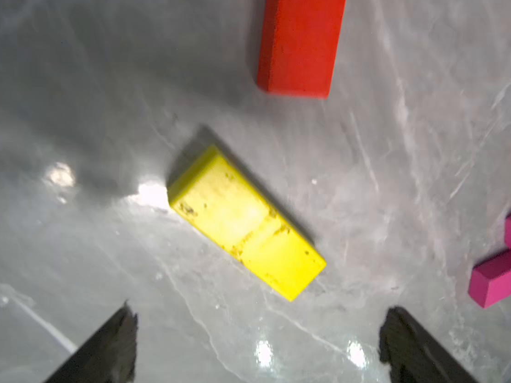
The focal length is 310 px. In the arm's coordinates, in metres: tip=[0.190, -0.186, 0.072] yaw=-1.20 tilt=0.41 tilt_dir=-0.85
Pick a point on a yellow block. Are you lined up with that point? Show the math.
Yellow block: at (212, 197)
Where the gripper would land: (226, 234)
Error right in the image ≈ -0.005 m
Error up in the image ≈ 0.019 m
Image right, in the arm's axes = (cos(yaw), sin(yaw)) = (cos(-1.20), sin(-1.20)) = (0.362, -0.932)
Image up, in the arm's axes = (-sin(yaw), cos(yaw)) = (0.932, 0.362)
Move = error right × image right + error up × image up = -0.005 × (0.362, -0.932) + 0.019 × (0.932, 0.362) = (0.016, 0.012) m
New position = tip + move = (0.190, -0.186) + (0.016, 0.012) = (0.206, -0.174) m
Distance to move = √(0.016² + 0.012²) = 0.02000 m
Lined up (within 0.02 m)? 0.02000 ≥ 0.02, so no
